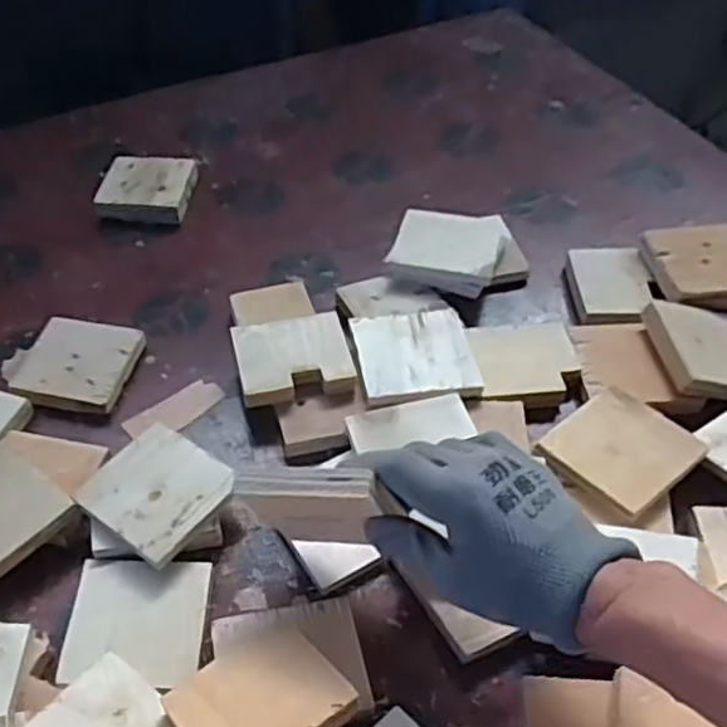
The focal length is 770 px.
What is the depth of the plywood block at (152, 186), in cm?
82.1
